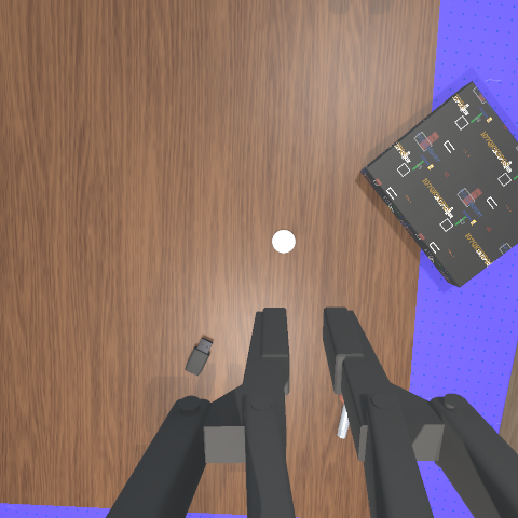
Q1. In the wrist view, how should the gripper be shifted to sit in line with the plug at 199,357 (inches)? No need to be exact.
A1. Left by 3 in, then down by 7 in

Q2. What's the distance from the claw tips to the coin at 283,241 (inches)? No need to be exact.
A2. About 11 in

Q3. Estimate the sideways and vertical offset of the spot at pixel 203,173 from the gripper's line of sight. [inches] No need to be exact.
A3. Left by 3 in, then up by 0 in

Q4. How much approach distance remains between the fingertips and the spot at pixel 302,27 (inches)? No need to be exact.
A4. About 12 in

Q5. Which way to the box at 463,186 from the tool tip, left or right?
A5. Right

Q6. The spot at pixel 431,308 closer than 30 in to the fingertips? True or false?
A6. True

